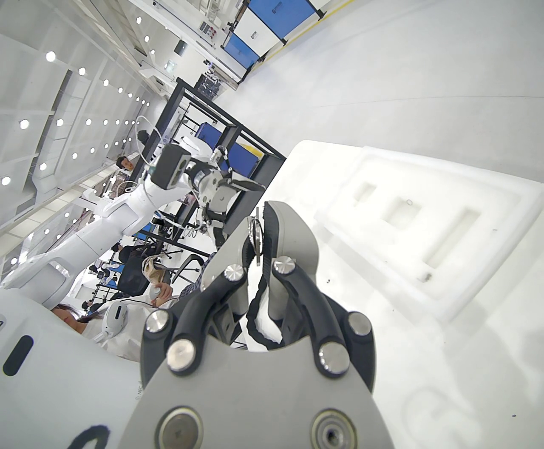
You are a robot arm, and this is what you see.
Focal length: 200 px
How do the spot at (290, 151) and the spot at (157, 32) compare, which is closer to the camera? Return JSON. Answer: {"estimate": "spot at (290, 151)"}
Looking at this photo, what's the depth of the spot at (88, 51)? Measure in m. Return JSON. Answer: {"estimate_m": 3.80}
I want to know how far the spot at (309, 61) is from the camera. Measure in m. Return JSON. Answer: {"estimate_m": 2.69}
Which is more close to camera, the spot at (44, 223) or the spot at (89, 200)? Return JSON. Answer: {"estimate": "spot at (44, 223)"}
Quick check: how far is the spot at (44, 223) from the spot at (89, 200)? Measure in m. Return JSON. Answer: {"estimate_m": 1.09}
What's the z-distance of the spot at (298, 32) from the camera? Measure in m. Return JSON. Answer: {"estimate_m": 3.53}
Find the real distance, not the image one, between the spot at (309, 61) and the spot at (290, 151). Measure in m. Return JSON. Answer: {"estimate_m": 1.59}
